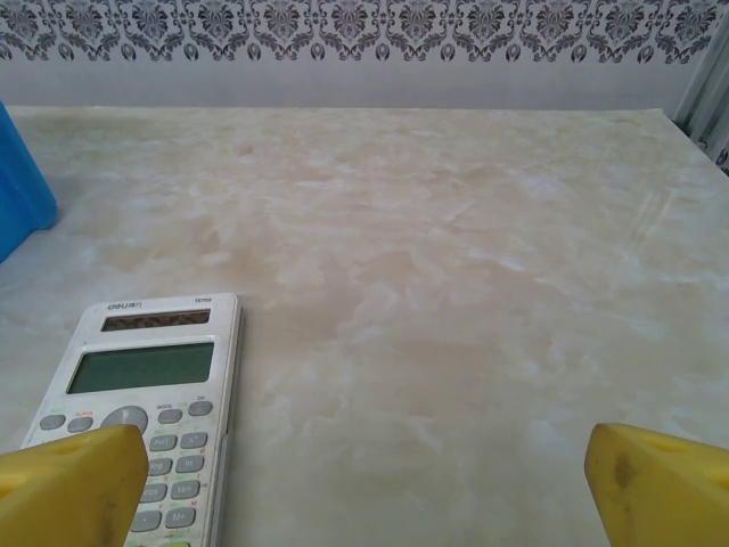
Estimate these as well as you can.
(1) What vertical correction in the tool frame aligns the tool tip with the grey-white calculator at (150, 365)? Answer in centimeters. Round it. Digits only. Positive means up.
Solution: -5
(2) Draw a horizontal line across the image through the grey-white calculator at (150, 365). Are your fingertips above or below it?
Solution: below
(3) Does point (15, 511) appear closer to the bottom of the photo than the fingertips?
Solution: yes
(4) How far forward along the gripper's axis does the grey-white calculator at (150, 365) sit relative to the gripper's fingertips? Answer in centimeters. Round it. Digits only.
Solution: 9
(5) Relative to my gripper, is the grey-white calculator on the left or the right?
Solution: left
